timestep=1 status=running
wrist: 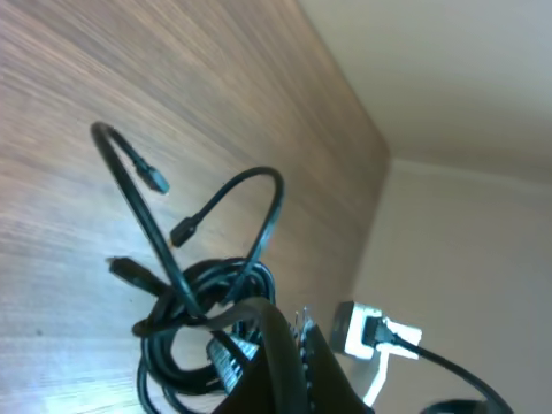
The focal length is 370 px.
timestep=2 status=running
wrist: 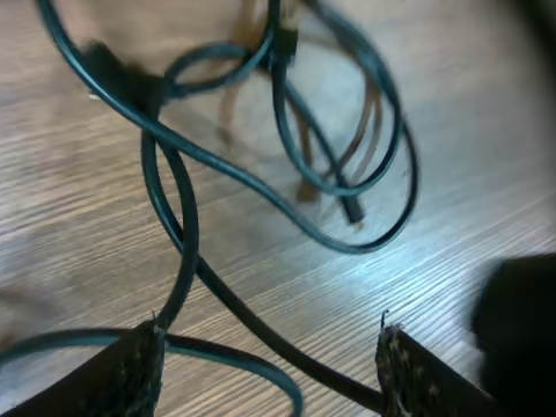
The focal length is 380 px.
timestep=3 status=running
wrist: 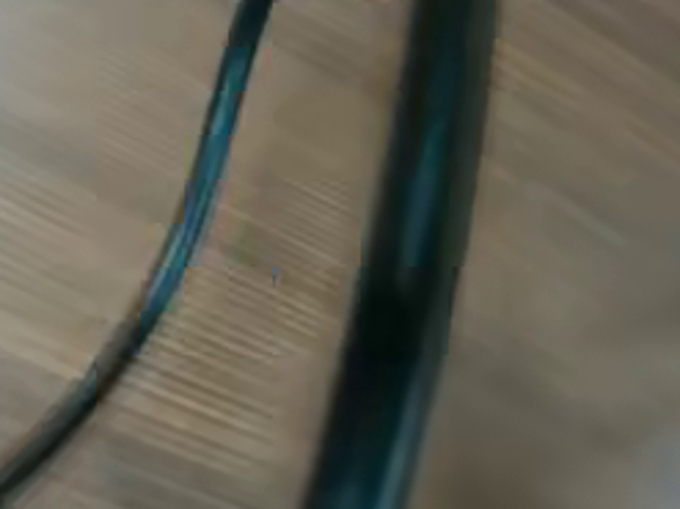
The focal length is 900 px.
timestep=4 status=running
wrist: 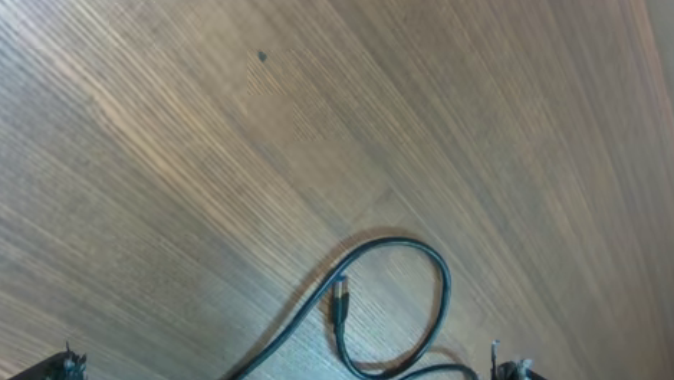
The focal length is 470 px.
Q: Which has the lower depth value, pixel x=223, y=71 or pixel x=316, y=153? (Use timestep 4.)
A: Pixel x=223, y=71.
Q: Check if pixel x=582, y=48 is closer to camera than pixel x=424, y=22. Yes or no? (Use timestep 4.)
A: No.
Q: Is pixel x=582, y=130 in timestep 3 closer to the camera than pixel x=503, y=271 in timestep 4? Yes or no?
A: Yes.
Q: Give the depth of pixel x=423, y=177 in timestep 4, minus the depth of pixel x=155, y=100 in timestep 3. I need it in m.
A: 0.120 metres.
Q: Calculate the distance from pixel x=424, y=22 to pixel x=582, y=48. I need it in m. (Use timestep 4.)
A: 0.166 metres.
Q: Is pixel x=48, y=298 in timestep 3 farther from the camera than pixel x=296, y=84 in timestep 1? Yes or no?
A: No.
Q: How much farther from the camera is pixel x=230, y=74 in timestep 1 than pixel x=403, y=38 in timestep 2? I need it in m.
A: 0.201 metres.
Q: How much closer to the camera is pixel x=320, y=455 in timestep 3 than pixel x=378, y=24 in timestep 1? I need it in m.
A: 0.272 metres.
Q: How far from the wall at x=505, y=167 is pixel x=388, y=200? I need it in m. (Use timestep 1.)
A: 0.272 metres.
